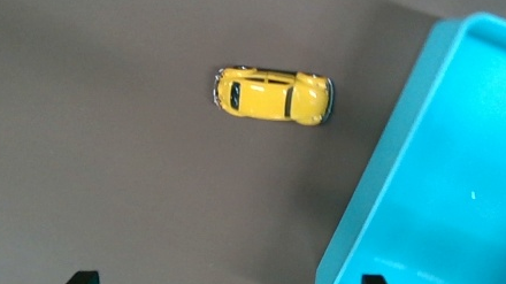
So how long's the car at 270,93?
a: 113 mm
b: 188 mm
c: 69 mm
a: 113 mm
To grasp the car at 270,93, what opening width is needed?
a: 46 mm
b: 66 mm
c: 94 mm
a: 46 mm
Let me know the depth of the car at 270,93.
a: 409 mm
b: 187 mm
a: 409 mm
